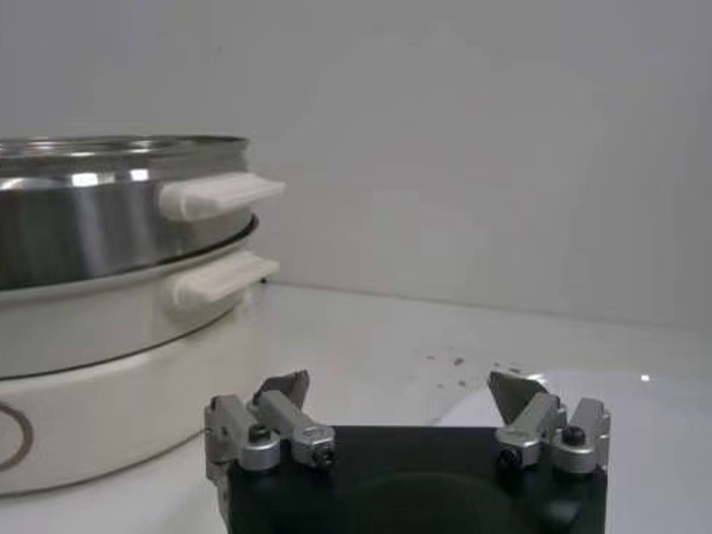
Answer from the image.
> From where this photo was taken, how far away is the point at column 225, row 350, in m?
0.386 meters
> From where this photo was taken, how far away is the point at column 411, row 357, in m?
0.495 meters
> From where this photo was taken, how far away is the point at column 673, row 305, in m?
0.536 meters
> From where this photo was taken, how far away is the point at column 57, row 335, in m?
0.291 meters
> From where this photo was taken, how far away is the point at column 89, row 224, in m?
0.283 meters
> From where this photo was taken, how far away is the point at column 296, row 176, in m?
0.660 meters
